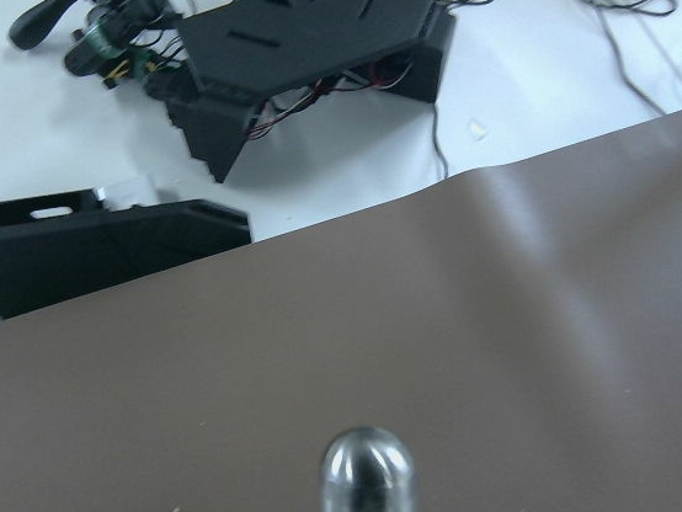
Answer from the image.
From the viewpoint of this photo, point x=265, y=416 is 41.6 cm away.
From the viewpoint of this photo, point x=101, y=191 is 57.9 cm away.
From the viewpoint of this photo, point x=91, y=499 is 38.8 cm away.
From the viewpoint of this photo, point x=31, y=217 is 55.2 cm away.
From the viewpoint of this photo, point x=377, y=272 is 46.7 cm away.
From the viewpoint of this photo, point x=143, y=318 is 44.3 cm away.
